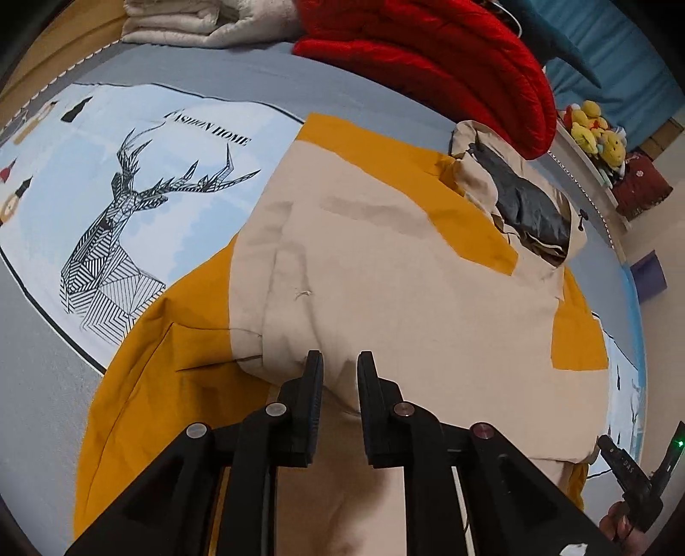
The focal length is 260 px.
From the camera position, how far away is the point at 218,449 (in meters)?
0.06

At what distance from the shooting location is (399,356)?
16.3 centimetres

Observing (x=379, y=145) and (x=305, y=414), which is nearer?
(x=305, y=414)

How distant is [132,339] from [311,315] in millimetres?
106

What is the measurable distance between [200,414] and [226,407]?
0.02 metres

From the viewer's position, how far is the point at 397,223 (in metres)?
0.20

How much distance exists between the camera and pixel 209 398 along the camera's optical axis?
0.436ft

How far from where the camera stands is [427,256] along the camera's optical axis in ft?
0.66

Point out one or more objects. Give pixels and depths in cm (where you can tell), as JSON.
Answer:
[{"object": "jacket", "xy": [385, 265], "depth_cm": 17.9}, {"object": "red blanket", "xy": [428, 56]}]

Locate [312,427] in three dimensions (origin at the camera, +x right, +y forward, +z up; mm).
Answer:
(-9, 75, -44)

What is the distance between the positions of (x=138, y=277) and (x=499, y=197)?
38.5 cm

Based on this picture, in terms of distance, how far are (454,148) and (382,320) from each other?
344 mm

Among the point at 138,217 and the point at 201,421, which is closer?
the point at 201,421

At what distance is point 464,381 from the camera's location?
0.594 feet

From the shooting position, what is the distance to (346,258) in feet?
0.55

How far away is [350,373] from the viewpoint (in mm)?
145

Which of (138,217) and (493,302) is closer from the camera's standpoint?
(138,217)

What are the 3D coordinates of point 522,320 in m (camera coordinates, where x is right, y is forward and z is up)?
(0.186, 0.220, -0.031)
